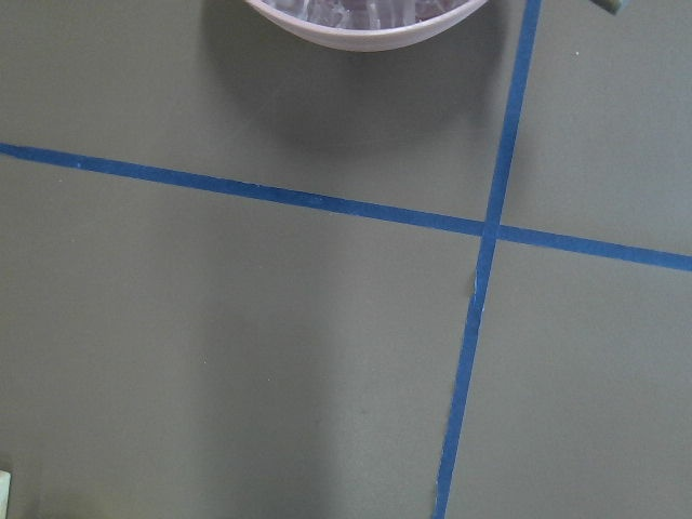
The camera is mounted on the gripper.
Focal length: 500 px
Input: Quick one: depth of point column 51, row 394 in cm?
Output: It's 36.0cm away.
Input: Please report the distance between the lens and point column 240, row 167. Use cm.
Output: 34.7cm or so.
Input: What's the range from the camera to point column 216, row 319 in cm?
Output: Estimated at 35.2cm.
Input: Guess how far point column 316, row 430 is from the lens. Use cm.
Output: 35.3cm, roughly.
